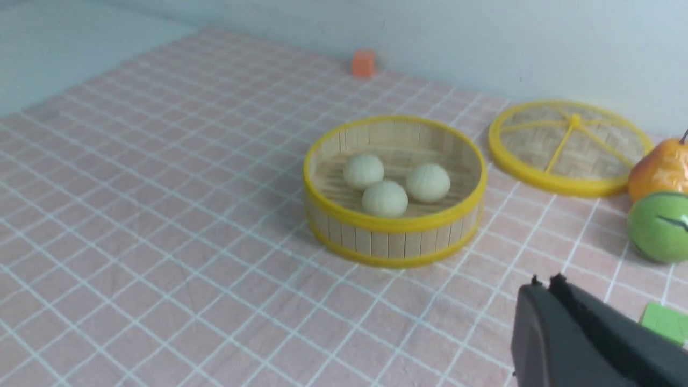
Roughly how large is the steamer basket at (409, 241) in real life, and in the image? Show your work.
Real size ~ 20.1 cm
Opposite edges: (306, 192), (484, 192)
Apparent size = 484 - 306 = 178 px
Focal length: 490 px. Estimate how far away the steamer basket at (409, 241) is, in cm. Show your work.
Depth = focal length * real size / apparent size = 490 * 20.1 / 178 = 55.3 cm
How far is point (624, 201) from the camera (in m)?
0.627
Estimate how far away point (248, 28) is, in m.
1.100
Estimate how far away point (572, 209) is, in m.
0.620
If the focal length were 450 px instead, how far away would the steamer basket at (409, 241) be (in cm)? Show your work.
Depth = focal length * real size / apparent size = 450 * 20.1 / 178 = 50.8 cm
